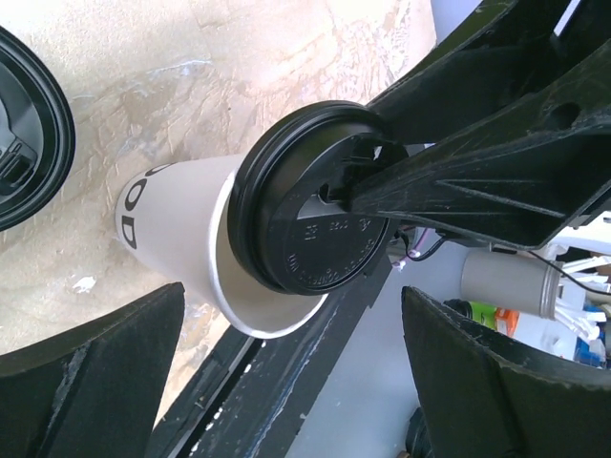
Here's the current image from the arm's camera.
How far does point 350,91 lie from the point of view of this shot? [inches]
Roughly 14.8 in.
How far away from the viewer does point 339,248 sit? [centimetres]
Its depth is about 16.6 cm.
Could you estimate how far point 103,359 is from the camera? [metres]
0.089 m.
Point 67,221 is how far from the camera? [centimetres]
It's about 19.5 cm away.
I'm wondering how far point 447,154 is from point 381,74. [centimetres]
approx 32.8 cm
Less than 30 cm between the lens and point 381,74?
No.
